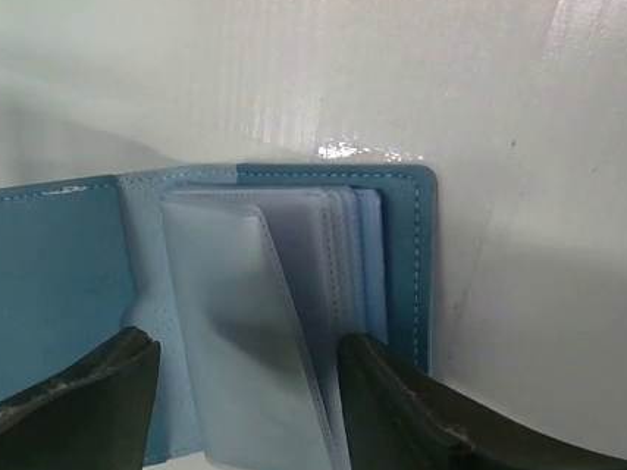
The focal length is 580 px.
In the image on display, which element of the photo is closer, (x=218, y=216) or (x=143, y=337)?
(x=143, y=337)

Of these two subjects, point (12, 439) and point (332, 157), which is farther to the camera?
point (332, 157)

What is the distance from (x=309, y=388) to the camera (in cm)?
16.1

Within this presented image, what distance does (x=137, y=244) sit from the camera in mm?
180

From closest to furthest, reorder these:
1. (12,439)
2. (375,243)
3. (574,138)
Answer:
1. (12,439)
2. (574,138)
3. (375,243)

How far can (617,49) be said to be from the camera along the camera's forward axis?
119mm

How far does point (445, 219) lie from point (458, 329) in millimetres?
29

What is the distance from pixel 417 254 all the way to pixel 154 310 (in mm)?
88

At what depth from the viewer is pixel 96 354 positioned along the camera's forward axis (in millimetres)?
111

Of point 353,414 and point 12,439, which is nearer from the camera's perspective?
point 12,439

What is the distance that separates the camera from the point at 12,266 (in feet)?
0.57

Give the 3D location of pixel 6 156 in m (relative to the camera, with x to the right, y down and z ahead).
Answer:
(-0.127, -0.033, 0.228)

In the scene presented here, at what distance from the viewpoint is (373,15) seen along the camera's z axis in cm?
13.9

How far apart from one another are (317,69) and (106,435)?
102mm

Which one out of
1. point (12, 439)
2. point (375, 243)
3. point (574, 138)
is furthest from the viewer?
point (375, 243)

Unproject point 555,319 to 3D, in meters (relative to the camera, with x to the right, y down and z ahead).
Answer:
(0.056, 0.020, 0.138)

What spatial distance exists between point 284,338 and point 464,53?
0.274 feet

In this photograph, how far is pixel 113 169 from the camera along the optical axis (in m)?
0.20

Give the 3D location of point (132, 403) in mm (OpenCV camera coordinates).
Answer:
(-37, 35, 114)

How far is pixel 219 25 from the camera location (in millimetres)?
161

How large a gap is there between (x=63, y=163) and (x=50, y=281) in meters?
0.06

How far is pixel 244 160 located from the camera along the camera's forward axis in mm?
170

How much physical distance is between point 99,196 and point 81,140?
0.127 ft
